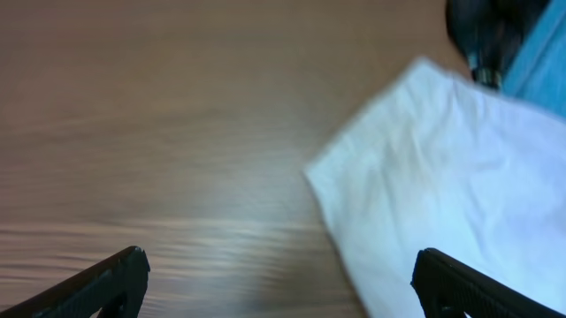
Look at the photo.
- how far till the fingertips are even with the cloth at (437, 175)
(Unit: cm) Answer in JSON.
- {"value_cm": 15.3}
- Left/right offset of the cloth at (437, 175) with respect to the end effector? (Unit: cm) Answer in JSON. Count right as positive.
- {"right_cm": 13.8}
